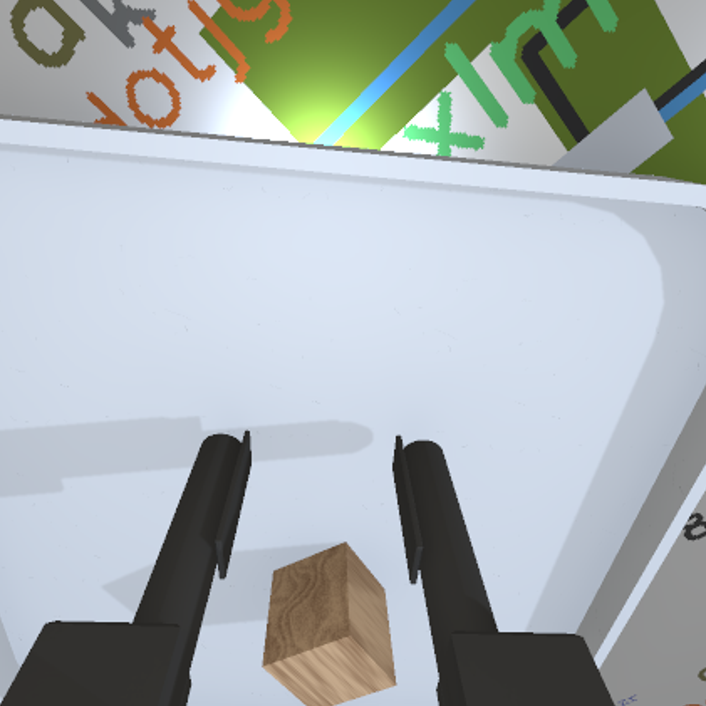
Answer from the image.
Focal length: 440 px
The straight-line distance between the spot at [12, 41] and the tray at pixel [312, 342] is nine centimetres.
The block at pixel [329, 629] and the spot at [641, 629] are fourteen centimetres apart.
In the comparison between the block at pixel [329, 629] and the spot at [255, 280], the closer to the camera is the spot at [255, 280].
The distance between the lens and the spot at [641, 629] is nineteen centimetres.
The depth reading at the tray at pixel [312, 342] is twelve centimetres.
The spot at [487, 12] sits eight centimetres from the camera.
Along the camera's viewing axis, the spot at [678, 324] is twelve centimetres out.
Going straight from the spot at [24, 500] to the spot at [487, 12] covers eighteen centimetres.
